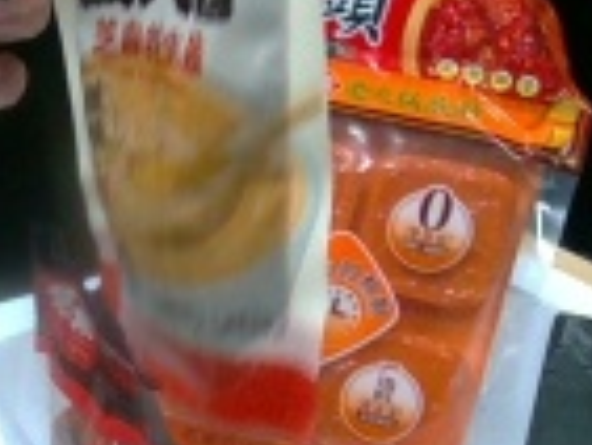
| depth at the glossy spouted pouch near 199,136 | 20.6 cm |
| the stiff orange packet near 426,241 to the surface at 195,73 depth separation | 22.5 cm |
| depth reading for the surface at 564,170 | 44.2 cm |
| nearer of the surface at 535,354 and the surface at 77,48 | the surface at 77,48 |
